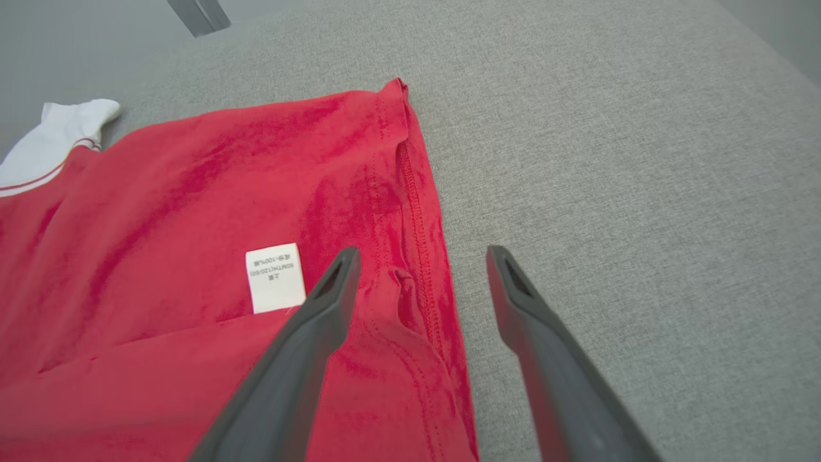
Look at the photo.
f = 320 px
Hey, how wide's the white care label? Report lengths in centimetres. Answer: 2.7 centimetres, roughly.
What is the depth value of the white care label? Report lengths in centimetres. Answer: 16.0 centimetres, roughly.
